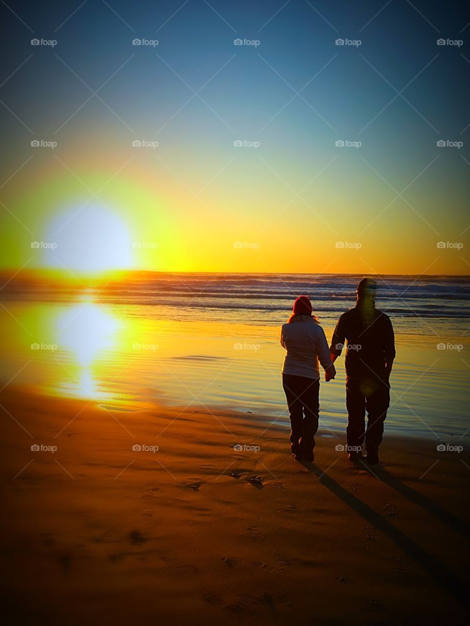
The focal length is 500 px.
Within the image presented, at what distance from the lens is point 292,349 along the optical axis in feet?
20.9

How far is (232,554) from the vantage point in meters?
3.95

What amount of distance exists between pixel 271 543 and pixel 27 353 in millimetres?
10924

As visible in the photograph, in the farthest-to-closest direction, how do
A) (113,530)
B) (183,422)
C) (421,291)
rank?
1. (421,291)
2. (183,422)
3. (113,530)

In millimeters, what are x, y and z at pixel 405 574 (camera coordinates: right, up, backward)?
(1267, -1947, -3716)

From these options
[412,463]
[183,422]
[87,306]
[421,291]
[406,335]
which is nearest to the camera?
[412,463]

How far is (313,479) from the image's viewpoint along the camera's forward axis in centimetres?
544

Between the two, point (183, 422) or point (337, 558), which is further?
point (183, 422)

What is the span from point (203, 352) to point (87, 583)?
32.7 ft

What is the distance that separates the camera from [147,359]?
12703 mm

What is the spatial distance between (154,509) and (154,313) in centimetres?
1977

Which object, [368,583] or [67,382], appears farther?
[67,382]

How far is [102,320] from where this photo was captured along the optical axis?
71.2 feet

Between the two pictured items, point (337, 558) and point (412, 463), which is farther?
point (412, 463)

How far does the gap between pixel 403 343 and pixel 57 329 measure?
11593 millimetres

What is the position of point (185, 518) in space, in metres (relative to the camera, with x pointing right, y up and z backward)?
(-0.45, -1.84, -4.50)

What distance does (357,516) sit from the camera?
4.59 meters

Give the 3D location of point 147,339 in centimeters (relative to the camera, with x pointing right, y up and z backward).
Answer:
(-276, -85, -1592)

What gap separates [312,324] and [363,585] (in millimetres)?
3275

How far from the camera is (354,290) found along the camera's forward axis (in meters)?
37.8

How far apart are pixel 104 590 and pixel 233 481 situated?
204cm

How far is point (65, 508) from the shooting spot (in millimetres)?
4645

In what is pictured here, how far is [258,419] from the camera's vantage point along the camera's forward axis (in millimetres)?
7666
